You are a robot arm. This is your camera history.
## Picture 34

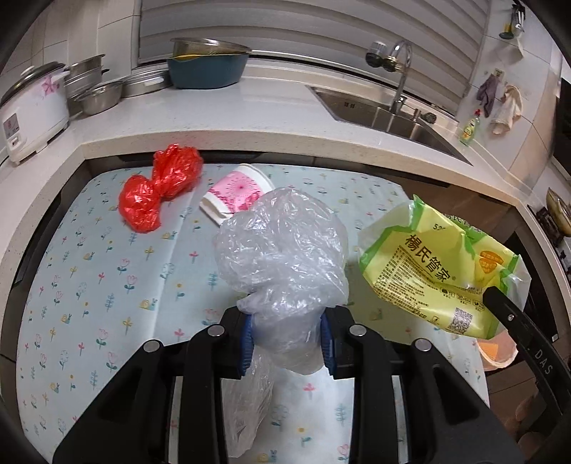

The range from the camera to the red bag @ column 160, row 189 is 27.6 cm.
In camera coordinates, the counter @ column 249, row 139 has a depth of 35.5 cm.
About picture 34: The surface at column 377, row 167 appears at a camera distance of 42.7 cm.
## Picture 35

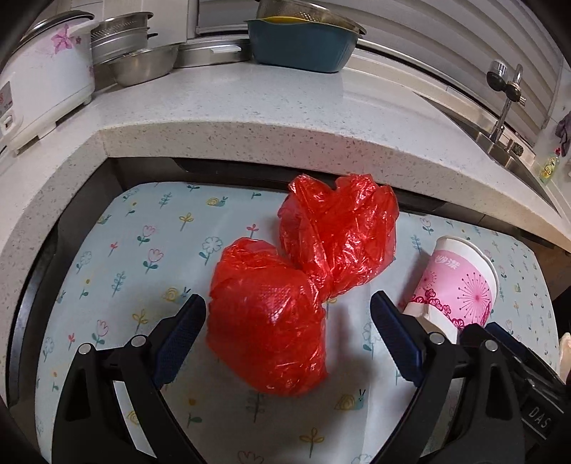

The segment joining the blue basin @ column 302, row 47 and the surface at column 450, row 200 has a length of 38.1 cm.
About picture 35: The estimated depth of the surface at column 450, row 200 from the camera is 19.2 cm.
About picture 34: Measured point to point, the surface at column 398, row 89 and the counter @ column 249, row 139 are 73.4 cm apart.
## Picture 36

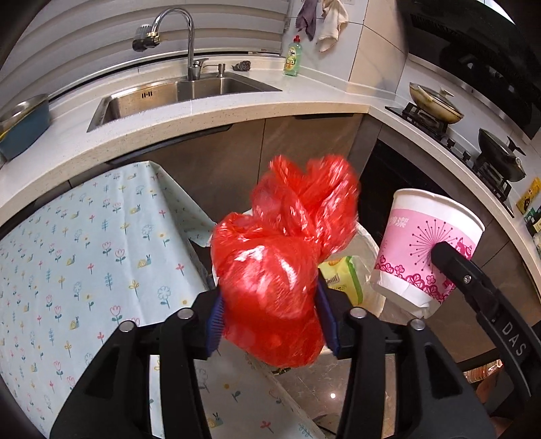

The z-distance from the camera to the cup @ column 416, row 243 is 13.1 cm.
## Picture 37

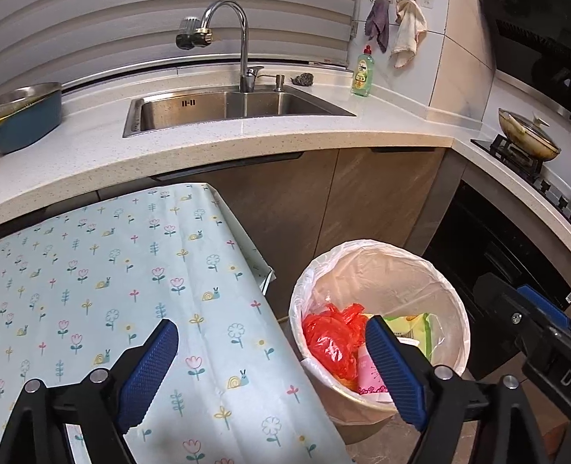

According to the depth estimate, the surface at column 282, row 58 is 94.7 cm from the camera.
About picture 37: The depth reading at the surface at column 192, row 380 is 19.5 cm.
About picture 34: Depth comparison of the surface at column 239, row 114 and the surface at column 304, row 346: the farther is the surface at column 239, row 114.
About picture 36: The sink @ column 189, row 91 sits 69.4 cm from the camera.
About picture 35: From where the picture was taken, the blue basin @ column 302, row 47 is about 31.7 cm away.
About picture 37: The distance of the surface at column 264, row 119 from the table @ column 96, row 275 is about 43.9 cm.
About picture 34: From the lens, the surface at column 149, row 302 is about 19.8 cm away.
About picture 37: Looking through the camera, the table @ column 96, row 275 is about 26.5 cm away.
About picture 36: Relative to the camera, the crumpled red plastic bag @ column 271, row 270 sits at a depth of 9.9 cm.
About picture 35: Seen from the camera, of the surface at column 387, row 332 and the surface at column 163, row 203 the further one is the surface at column 163, row 203.
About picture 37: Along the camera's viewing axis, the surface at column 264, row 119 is 53.3 cm out.
